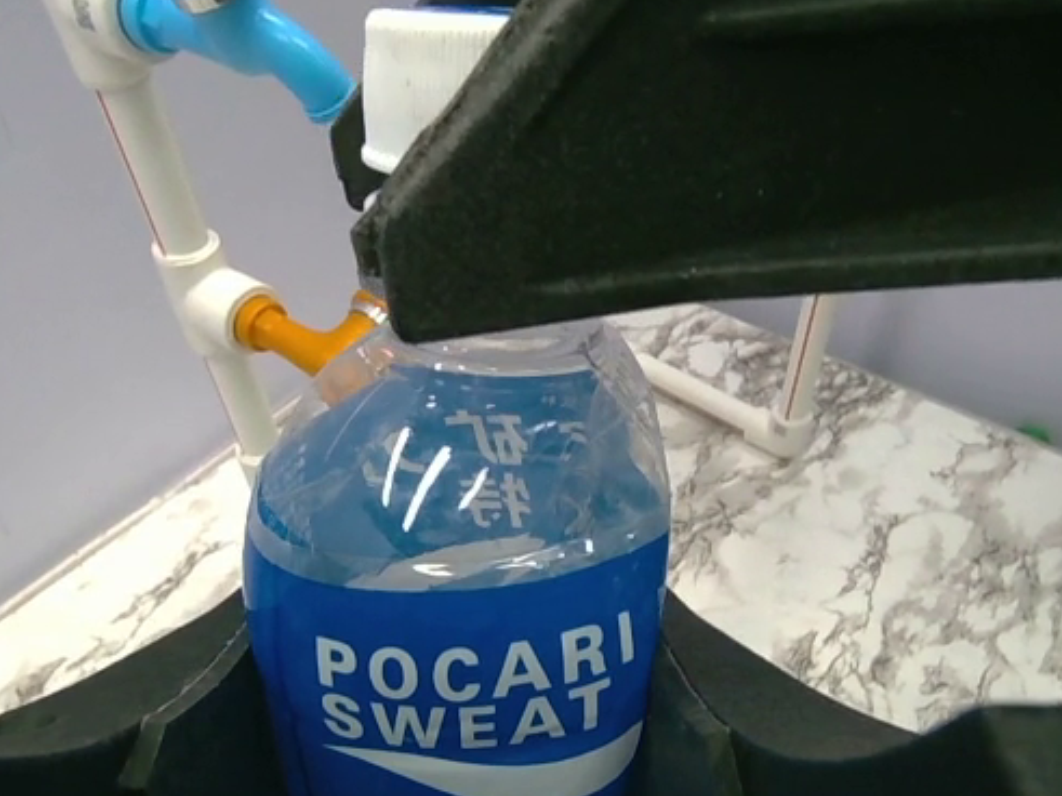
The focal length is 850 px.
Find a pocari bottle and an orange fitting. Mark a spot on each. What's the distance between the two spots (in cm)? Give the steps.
Pocari bottle: pixel (459, 544), depth ≈ 8.7 cm
Orange fitting: pixel (267, 327), depth ≈ 42.0 cm
Gap in the image plane ≈ 13.4 cm
Depth gap = 42.0 − 8.7 = 33.3 cm
Straight-line distance = √(gap in the image plane² + depth gap²) = √(13.4² + 33.3²) = 35.9 cm
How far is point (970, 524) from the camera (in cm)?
68.9
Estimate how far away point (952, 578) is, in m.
0.65
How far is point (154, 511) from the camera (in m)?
0.74
